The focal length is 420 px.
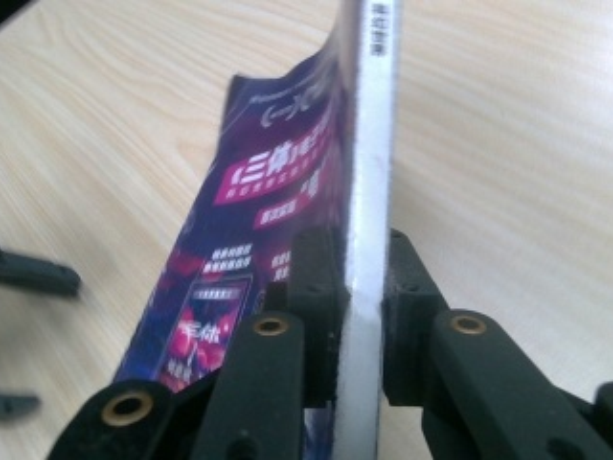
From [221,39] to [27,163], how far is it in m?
0.168

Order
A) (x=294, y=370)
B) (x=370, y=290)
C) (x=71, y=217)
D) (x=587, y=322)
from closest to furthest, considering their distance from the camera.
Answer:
(x=294, y=370), (x=370, y=290), (x=587, y=322), (x=71, y=217)

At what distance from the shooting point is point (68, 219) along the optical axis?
26.9 cm

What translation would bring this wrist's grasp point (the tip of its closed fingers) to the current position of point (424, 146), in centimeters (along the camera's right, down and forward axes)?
(5.6, -5.2, 11.7)

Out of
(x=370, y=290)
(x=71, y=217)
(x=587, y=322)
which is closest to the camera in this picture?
(x=370, y=290)

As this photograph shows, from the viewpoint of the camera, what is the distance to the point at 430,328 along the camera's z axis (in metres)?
0.077

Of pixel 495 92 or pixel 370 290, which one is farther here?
pixel 495 92

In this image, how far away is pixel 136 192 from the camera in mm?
264

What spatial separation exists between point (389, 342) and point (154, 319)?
172 millimetres

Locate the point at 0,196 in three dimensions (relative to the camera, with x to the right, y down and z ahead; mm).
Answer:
(-217, -24, 294)

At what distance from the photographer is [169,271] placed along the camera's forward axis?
0.229 meters

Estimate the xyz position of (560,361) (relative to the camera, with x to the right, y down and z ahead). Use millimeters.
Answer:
(104, 54, 169)

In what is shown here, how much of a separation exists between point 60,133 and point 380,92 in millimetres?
298

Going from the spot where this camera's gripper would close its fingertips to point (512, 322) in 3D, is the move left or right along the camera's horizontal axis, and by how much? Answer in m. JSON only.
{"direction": "right", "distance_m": 0.080}

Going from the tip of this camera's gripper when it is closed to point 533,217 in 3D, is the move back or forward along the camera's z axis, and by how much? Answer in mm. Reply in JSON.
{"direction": "forward", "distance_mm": 86}

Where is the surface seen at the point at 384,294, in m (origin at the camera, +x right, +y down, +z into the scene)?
(0.015, 0.013, 0.082)

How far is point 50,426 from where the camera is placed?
8.34 inches

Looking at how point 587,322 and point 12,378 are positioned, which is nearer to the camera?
point 587,322

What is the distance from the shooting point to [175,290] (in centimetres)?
22.0

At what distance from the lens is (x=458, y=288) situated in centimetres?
19.2

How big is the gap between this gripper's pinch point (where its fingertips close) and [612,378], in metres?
0.133

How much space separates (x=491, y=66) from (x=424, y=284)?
0.211m

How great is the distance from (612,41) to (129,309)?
0.306m

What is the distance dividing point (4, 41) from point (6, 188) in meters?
0.176

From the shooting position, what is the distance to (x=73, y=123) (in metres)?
0.307

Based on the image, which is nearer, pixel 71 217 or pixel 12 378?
pixel 12 378

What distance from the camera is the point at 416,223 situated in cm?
21.2
